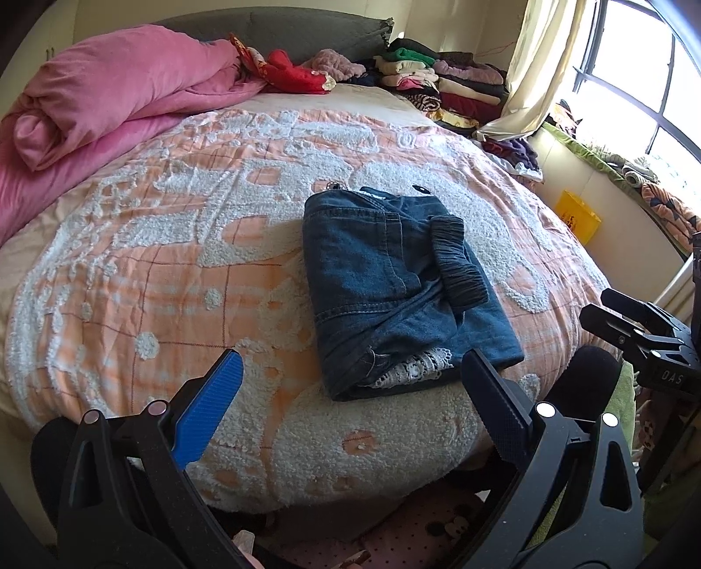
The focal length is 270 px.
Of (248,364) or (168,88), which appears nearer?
(248,364)

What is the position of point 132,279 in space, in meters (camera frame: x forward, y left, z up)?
(0.185, 0.196, 0.000)

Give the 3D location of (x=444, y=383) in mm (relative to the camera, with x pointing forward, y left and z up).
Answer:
(199, -78, -84)

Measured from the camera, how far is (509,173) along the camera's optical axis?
1.274 meters

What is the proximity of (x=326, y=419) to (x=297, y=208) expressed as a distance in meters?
0.223

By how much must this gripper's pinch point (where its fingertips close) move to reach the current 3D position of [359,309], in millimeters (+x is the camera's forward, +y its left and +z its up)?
(45, -7, 16)

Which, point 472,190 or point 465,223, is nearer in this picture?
point 465,223

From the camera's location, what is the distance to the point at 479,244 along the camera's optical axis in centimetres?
32.2

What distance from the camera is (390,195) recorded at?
32.9 cm

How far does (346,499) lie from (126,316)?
0.798ft

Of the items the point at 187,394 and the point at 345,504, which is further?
the point at 345,504

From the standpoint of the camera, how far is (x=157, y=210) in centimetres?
26.2

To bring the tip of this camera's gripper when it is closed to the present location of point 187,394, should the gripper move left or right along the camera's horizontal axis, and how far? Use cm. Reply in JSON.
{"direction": "left", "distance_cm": 5.4}

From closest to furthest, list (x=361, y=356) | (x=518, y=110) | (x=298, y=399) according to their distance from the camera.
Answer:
1. (x=361, y=356)
2. (x=298, y=399)
3. (x=518, y=110)

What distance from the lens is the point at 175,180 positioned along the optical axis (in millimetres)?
301

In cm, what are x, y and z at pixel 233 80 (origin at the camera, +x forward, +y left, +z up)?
(77.7, 45.7, 78.6)

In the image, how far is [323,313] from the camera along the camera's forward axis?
0.183m

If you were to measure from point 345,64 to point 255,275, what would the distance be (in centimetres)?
176.4

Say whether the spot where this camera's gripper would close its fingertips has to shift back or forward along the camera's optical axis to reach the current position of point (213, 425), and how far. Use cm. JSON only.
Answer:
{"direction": "back", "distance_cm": 5.3}

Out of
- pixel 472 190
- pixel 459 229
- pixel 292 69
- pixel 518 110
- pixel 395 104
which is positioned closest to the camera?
pixel 459 229

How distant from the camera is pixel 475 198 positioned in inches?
16.79

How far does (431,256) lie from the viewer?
221 millimetres

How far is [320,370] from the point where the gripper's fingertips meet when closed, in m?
0.070

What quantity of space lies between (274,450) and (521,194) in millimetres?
637

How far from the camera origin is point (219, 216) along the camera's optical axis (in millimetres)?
268

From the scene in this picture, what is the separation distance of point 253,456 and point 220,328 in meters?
0.100

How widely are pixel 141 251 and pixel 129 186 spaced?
0.536 ft
